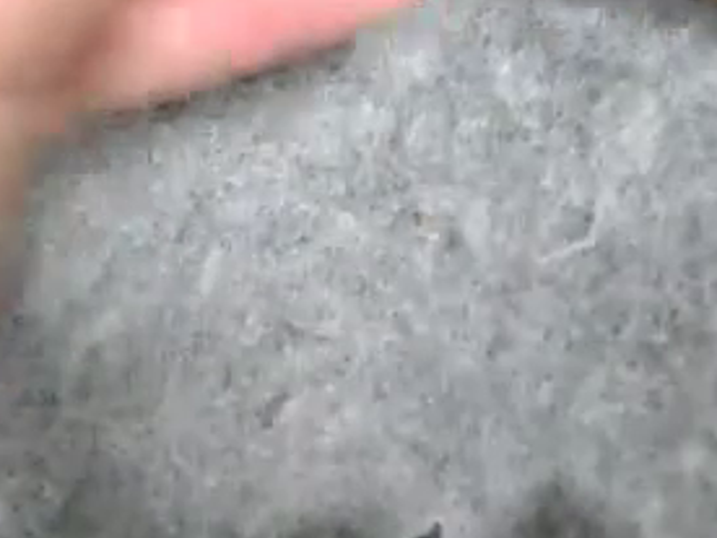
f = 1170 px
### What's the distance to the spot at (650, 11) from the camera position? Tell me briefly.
Looks like 14.7 cm.

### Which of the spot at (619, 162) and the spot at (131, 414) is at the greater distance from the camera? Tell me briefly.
The spot at (131, 414) sits farther back.

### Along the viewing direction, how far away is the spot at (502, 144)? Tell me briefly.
Approximately 15.2 cm.

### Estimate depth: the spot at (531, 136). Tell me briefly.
Approximately 15.0 cm.

